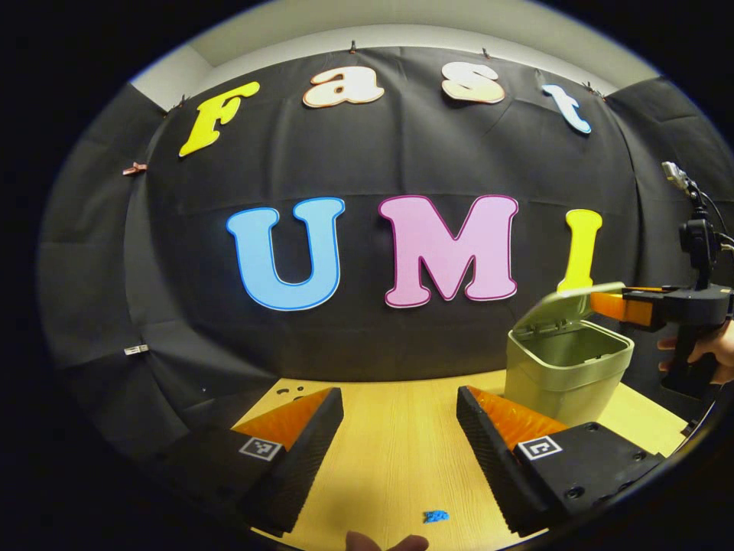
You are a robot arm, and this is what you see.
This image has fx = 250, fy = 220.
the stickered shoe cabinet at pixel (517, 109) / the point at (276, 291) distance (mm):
No stickered shoe cabinet in this image.
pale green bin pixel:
(567, 371)
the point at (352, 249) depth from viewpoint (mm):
587
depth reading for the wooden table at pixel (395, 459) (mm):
368
